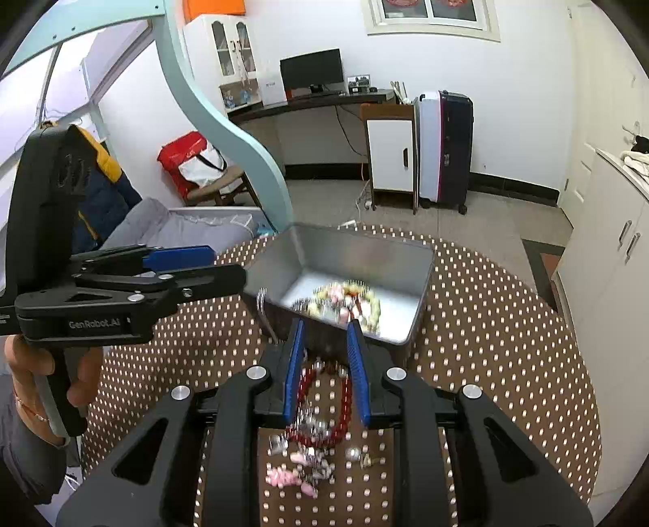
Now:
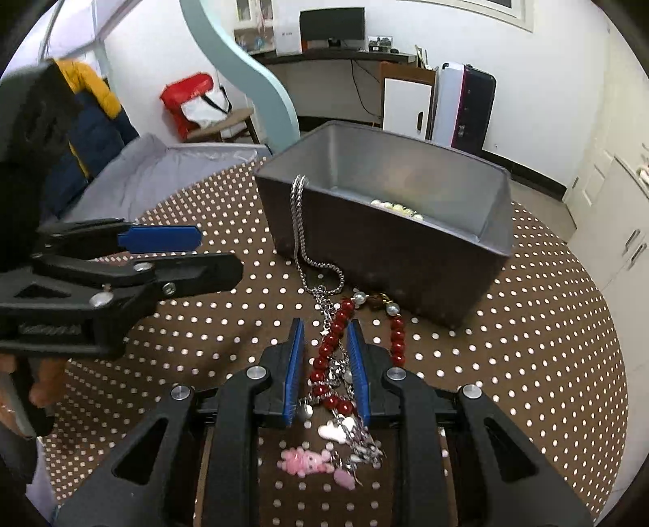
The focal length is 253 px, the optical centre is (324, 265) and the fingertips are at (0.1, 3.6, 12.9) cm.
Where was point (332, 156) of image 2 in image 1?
[298, 250]
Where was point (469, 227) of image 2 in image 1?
[414, 290]
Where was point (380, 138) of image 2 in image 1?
[333, 235]
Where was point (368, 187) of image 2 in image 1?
[332, 267]
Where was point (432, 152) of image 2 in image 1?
[376, 241]
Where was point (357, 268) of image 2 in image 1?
[319, 340]
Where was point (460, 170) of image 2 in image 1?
[400, 251]
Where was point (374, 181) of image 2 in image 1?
[336, 262]
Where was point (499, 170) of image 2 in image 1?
[430, 250]
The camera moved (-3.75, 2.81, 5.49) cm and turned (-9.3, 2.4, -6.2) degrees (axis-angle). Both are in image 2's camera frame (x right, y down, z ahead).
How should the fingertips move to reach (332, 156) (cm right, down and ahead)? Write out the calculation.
Match in image 1: (298, 250)
Lens distortion: too large to triangulate
Depth ≈ 19.4 cm
Right of the camera ≈ 0.7 cm
Down from the camera ≈ -9.0 cm
From the fingertips = (right, down, depth) − fingertips = (0.7, -9.0, 19.4) − (0.1, 3.6, 12.9) = (0.6, -12.6, 6.5) cm
Between the fingers? no
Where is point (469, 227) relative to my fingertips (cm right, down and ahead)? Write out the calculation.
Match in image 1: (414, 290)
Lens distortion: too large to triangulate
Depth ≈ 17.6 cm
Right of the camera ≈ 11.6 cm
Down from the camera ≈ -3.1 cm
From the fingertips = (right, down, depth) − fingertips = (11.6, -3.1, 17.6) − (0.1, 3.6, 12.9) = (11.5, -6.7, 4.7) cm
Between the fingers? no
